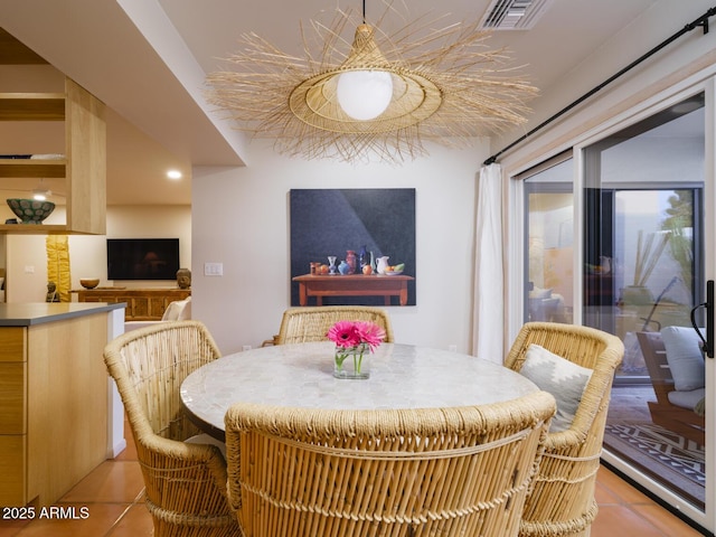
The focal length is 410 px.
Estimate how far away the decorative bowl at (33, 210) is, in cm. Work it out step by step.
Edges: (6, 204), (55, 205)
Physical span ≈ 29.1 cm
Apparent span = sqrt((55 - 6)^2 + (205 - 204)^2) = 49 px
Distance from the camera = focal length * physical span / apparent span = 410 * 29.1 / 49 = 243.5 cm
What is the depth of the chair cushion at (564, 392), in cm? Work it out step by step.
Edges: (580, 365), (551, 432)
Physical span ≈ 24.9 cm
Apparent span = sqrt((580 - 551)^2 + (432 - 365)^2) = 73 px
Distance from the camera = focal length * physical span / apparent span = 410 * 24.9 / 73 = 139.8 cm
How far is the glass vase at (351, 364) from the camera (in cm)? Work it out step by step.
Edges: (333, 364), (370, 364)
Physical span ≈ 12.4 cm
Apparent span = 370 - 333 = 37 px
Distance from the camera = focal length * physical span / apparent span = 410 * 12.4 / 37 = 137.4 cm
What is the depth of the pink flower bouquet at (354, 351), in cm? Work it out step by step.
Edges: (327, 336), (385, 336)
Physical span ≈ 19.6 cm
Apparent span = 385 - 327 = 58 px
Distance from the camera = focal length * physical span / apparent span = 410 * 19.6 / 58 = 138.6 cm
